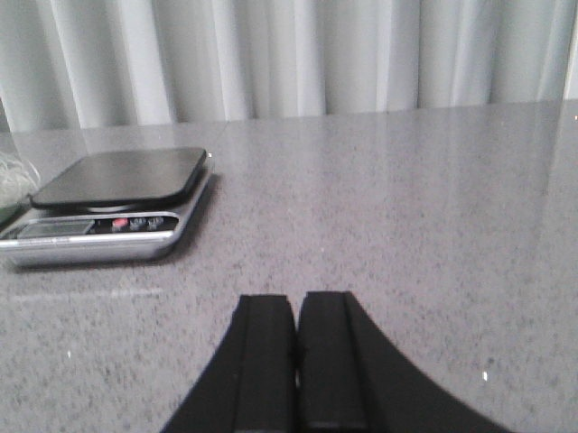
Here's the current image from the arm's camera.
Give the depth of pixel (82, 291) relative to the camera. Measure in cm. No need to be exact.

32

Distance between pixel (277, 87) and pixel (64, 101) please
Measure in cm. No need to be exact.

39

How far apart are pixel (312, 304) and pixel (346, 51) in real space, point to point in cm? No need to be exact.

71

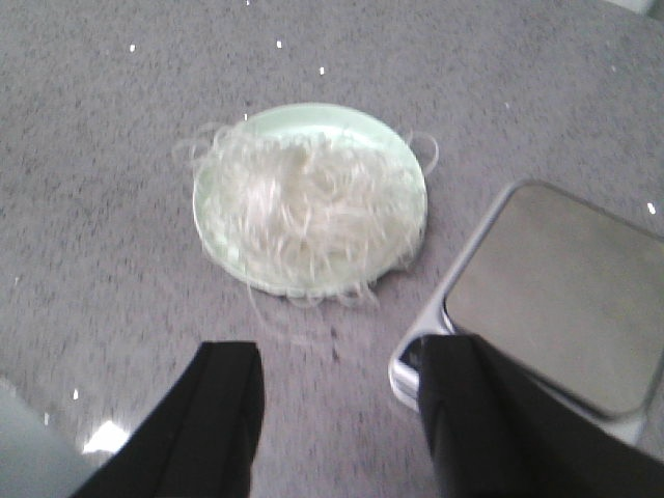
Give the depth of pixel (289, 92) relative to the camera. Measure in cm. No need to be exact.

49

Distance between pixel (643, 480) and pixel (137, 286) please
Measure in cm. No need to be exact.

37

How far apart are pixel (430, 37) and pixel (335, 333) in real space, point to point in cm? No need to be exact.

33

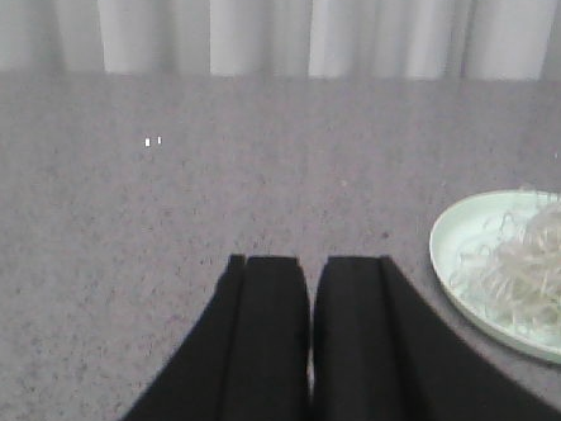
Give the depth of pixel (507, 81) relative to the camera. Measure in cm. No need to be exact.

78

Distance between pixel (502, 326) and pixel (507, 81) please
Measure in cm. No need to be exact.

47

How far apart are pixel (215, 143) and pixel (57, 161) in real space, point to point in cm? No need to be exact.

15

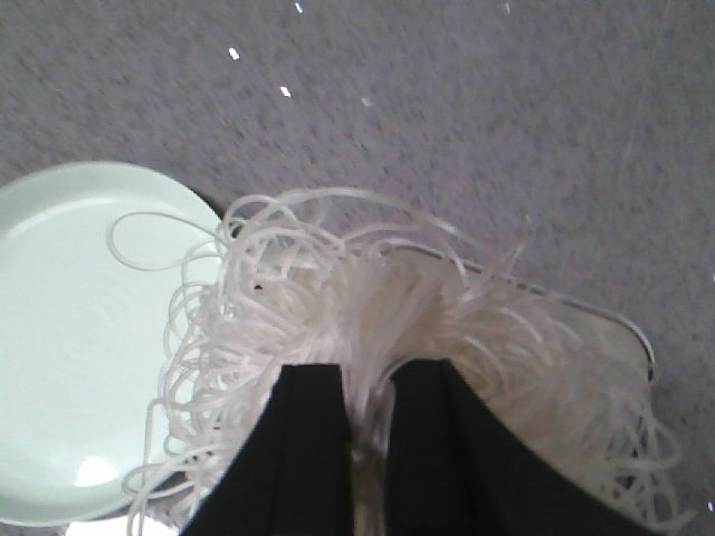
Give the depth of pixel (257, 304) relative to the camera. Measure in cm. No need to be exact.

18

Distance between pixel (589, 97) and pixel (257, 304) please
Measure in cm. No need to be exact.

28

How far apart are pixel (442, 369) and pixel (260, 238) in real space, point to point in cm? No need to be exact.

11

